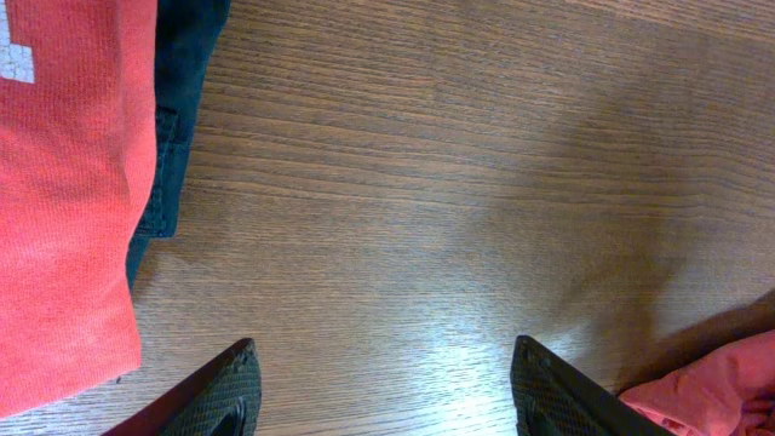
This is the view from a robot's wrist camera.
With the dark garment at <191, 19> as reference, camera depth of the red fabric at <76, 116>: closer.
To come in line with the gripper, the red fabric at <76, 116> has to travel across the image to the right.
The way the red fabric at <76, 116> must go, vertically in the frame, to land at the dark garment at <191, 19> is up.
